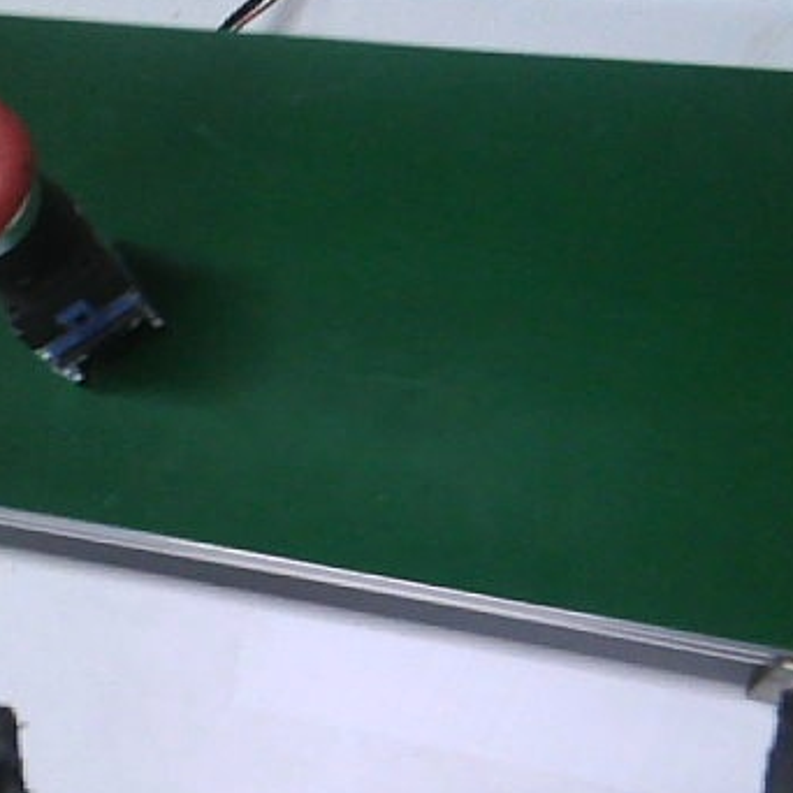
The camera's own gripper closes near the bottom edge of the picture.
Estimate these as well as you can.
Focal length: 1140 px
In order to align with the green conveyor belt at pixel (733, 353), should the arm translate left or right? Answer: Right.
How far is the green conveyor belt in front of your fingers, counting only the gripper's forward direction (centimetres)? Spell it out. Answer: Seventeen centimetres.
